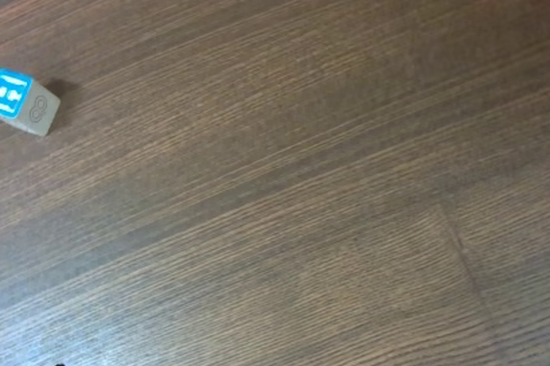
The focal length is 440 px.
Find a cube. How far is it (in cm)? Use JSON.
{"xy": [20, 101], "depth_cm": 28.5}
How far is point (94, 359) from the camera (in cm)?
27.4
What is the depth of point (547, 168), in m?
0.256
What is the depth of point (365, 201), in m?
0.269
